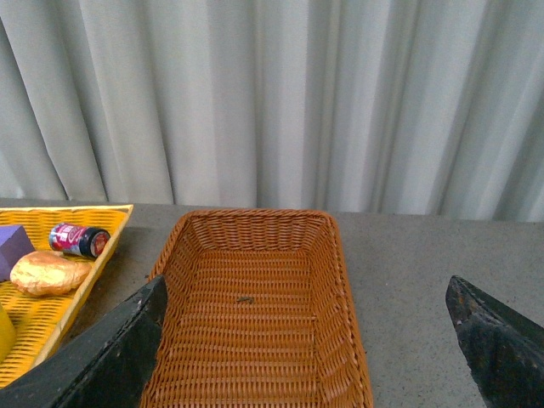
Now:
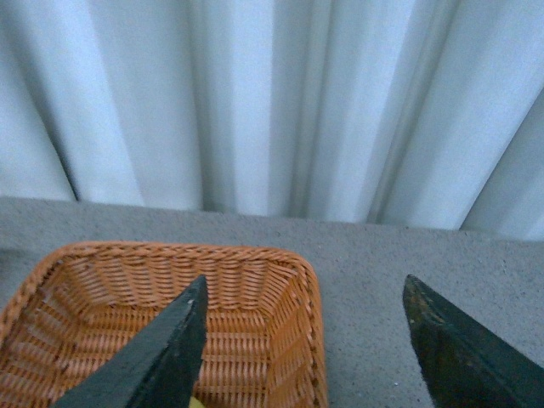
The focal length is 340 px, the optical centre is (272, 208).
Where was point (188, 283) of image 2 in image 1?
[259, 233]
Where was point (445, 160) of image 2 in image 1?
[412, 165]
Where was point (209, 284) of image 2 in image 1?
[271, 233]
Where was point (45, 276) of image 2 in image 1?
[183, 227]
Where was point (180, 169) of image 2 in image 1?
[246, 177]
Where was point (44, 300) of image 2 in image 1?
[184, 237]
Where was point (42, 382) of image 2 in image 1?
[187, 276]
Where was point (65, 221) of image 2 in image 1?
[171, 214]
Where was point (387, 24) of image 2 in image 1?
[364, 87]
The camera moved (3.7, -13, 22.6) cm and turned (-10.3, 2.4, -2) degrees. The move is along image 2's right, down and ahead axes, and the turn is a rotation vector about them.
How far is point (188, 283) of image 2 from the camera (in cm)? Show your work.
Same point in image 1: (259, 233)
Lens distortion: small
Without the rotation = (259, 233) rotated by (10.3, -2.4, 2) degrees = (245, 171)
Disparity in y = 171 − 283 = -112 px
Pixels from centre = 171 − 208 = -37 px
Depth = (focal length × move down − pixels from centre × move ahead) ÷ disparity = (340 × (-13) − (-37) × 22.6) ÷ (-112) = (-4420 − (-836.2)) ÷ (-112) = -3583.8 ÷ (-112) = 32.0 cm
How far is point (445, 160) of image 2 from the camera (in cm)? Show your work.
Same point in image 1: (412, 165)
Lens distortion: small
Without the rotation = (412, 165) rotated by (10.3, -2.4, 2) degrees = (403, 107)
Disparity in y = 107 − 160 = -53 px
Pixels from centre = 107 − 208 = -101 px
Depth = (focal length × move down − pixels from centre × move ahead) ÷ disparity = (340 × (-13) − (-101) × 22.6) ÷ (-53) = (-4420 − (-2282.6)) ÷ (-53) = -2137.4 ÷ (-53) = 40.3 cm
